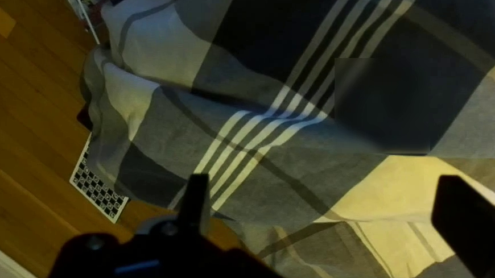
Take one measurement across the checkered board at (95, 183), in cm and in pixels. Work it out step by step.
Real size ≈ 21.4 cm
Edges: (79, 158), (117, 219)
Apparent size = √((117 − 79)² + (219 − 158)²) = 72 px
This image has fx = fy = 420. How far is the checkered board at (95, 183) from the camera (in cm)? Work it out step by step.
Depth = focal length × real size ÷ apparent size = 420 × 21.4 ÷ 72 = 124.8 cm
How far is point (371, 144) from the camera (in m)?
0.264
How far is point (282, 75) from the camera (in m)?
0.277
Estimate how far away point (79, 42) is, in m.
1.095
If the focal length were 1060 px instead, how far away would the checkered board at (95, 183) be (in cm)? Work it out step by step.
Depth = focal length × real size ÷ apparent size = 1060 × 21.4 ÷ 72 = 315.1 cm
